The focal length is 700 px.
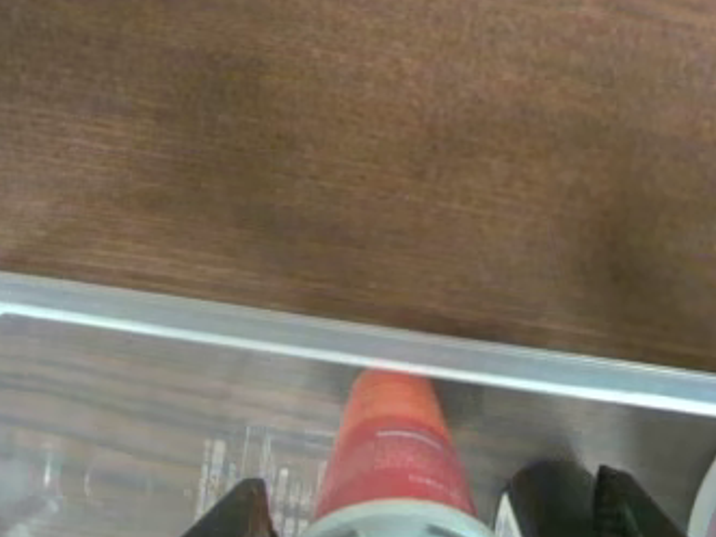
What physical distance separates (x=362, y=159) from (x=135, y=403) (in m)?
0.105

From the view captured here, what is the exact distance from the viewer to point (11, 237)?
228mm

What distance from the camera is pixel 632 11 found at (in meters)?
0.214

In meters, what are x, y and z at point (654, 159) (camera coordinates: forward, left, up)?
(0.214, -0.093, 0.034)

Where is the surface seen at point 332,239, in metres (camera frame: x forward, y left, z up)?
(0.221, 0.008, 0.009)

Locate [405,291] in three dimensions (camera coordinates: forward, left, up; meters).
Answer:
(0.220, -0.015, -0.007)

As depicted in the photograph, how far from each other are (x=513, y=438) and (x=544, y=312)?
0.041 meters

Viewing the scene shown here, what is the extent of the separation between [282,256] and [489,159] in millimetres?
72

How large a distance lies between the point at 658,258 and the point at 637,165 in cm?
3.0

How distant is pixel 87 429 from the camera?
0.227m

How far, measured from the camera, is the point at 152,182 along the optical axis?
0.736 ft

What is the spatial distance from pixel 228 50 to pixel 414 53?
0.192 ft

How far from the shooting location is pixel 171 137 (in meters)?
0.224

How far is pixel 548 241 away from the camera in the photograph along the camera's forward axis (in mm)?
217

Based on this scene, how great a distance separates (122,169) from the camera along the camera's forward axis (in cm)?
22.5

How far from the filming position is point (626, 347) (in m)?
0.216

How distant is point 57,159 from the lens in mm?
226
